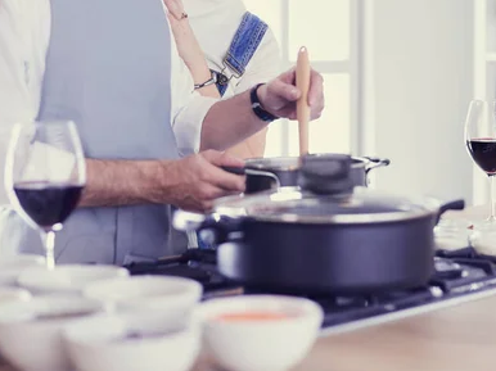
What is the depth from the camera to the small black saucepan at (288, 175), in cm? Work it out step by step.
Opposite edges: (231, 173), (390, 163)
Actual span parallel to the image plane ≈ 21.7 cm
Span in the image = √((390 − 231)² + (173 − 163)²) = 159 px
Focal length ≈ 1150 px
Depth = focal length × actual span / span in the image = 1150 × 21.7 / 159 = 156.9 cm
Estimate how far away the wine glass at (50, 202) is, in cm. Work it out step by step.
Opposite edges: (48, 121), (48, 267)
Actual span parallel to the image plane ≈ 16.8 cm
Span in the image = 267 − 121 = 146 px
Depth = focal length × actual span / span in the image = 1150 × 16.8 / 146 = 132.3 cm
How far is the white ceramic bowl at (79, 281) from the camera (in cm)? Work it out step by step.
Opposite edges: (17, 279), (128, 275)
Actual span parallel to the image plane ≈ 12.5 cm
Span in the image = √((128 − 17)² + (279 − 275)²) = 111 px
Depth = focal length × actual span / span in the image = 1150 × 12.5 / 111 = 129.5 cm
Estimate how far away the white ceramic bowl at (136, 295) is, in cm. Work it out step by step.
Opposite edges: (84, 294), (202, 288)
Actual span parallel to the image plane ≈ 12.5 cm
Span in the image = √((202 − 84)² + (294 − 288)²) = 118 px
Depth = focal length × actual span / span in the image = 1150 × 12.5 / 118 = 121.8 cm
